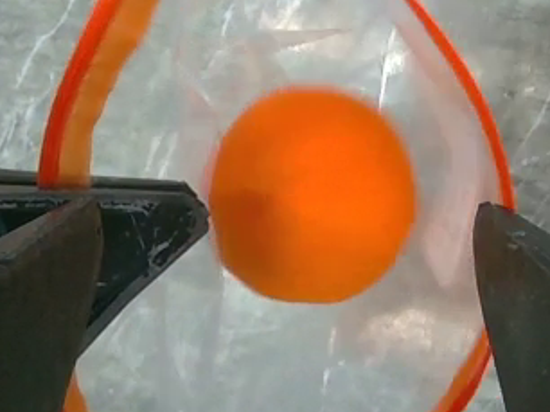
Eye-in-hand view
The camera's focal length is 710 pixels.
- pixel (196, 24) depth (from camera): 0.444 m
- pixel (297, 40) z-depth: 0.412 m
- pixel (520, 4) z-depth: 0.352 m
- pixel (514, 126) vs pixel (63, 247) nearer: pixel (63, 247)
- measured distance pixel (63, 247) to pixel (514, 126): 0.282 m
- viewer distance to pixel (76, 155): 0.177 m
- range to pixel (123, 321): 0.490 m
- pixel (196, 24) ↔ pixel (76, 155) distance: 0.287 m
